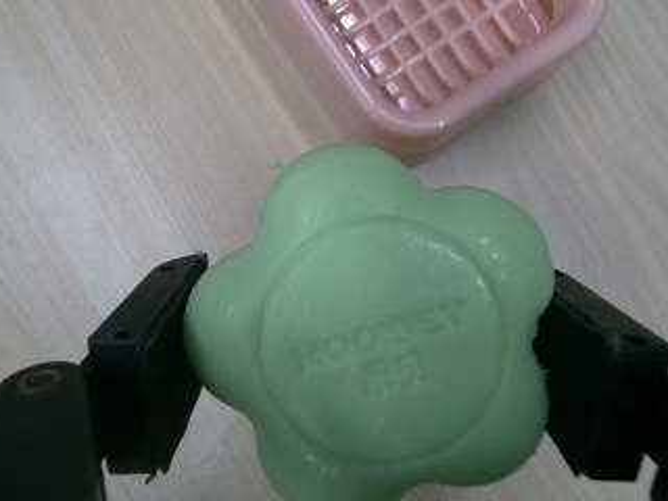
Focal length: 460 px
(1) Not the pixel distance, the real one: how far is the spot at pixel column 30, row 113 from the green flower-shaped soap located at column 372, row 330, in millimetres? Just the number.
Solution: 158
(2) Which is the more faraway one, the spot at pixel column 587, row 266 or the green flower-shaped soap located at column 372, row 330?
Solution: spot at pixel column 587, row 266
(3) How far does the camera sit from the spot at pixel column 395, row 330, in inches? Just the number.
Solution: 2.6
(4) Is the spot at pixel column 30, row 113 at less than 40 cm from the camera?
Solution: Yes.
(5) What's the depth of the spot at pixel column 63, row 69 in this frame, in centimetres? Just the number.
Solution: 15.8
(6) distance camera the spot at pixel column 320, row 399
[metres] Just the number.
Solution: 0.067
